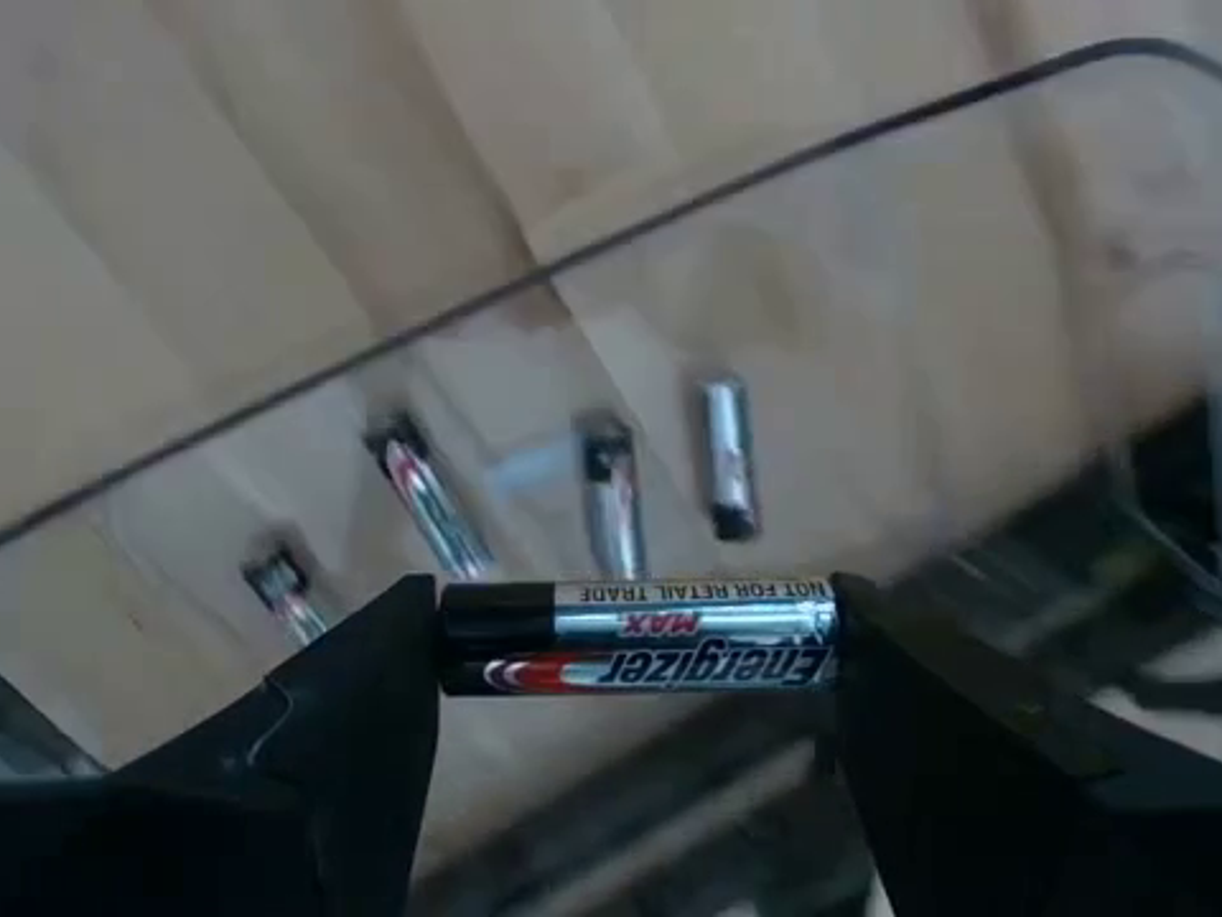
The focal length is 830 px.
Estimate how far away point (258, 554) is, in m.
0.236
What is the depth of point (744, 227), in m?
0.222
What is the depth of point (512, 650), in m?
0.096
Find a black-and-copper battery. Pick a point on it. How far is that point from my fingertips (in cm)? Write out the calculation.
Where the fingertips would meet: at (636, 605), depth ≈ 10.9 cm
Black-and-copper battery: at (665, 635), depth ≈ 9.7 cm
Forward = object depth − fingertip depth = 9.7 − 10.9 = -1.2 cm
Right of the fingertips ≈ 0.2 cm
Down from the fingertips ≈ 0.2 cm
Straight-line distance = √(forward² + right² + down²) = √((-1.2)² + 0.2² + 0.2²) = 1.2 cm
